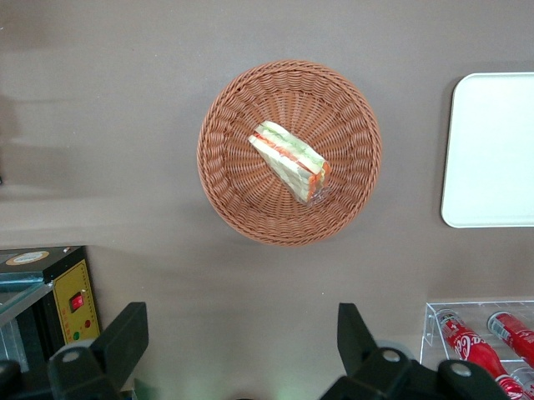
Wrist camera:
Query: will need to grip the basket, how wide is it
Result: approx. 11.5 inches
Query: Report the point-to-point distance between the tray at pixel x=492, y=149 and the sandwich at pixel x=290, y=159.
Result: approx. 14.7 inches
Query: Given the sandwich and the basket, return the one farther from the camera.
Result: the basket
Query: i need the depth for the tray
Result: approx. 22.1 inches
